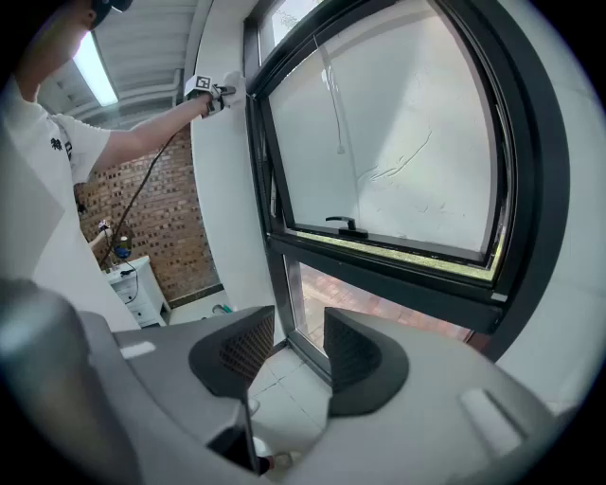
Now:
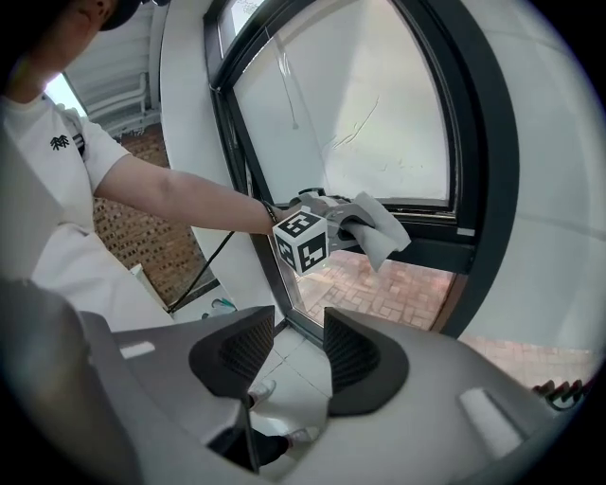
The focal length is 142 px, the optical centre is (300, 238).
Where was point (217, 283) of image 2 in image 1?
[221, 288]
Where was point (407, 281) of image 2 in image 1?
[417, 316]
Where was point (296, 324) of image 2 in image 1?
[296, 346]
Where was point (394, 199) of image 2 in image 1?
[428, 244]
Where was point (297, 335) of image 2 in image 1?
[296, 358]
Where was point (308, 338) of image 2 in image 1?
[306, 362]
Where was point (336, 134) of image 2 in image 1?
[377, 165]
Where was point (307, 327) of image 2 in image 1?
[307, 351]
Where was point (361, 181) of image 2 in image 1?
[396, 219]
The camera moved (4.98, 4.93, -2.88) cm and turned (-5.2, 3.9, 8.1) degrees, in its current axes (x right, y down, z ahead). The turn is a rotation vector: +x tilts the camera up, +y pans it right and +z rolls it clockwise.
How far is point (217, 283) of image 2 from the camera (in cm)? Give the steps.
Match in image 1: (221, 288)
Lens distortion: too large to triangulate
Depth by eye ≈ 171.7 cm
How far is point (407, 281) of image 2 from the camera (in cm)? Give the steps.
Match in image 1: (417, 316)
Lens distortion: too large to triangulate
Depth by eye ≈ 119.4 cm
